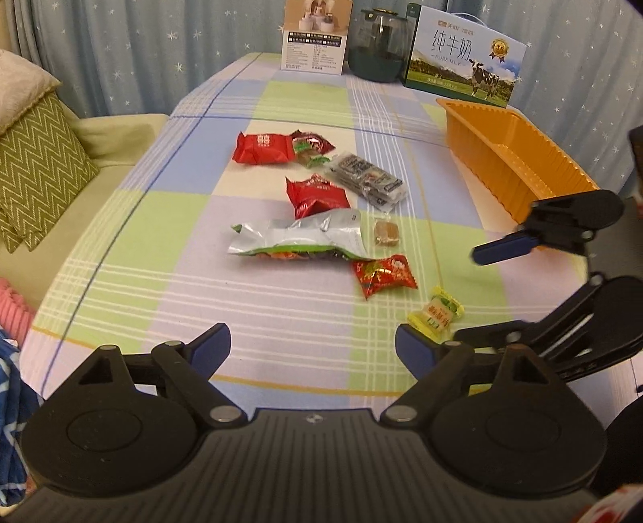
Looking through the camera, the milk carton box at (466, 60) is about 49.6 cm away.
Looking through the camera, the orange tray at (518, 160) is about 41.4 cm away.
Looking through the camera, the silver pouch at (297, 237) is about 22.9 cm away.
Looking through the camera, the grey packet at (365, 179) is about 28.9 cm away.
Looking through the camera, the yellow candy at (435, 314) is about 20.8 cm away.
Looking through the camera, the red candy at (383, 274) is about 22.2 cm away.
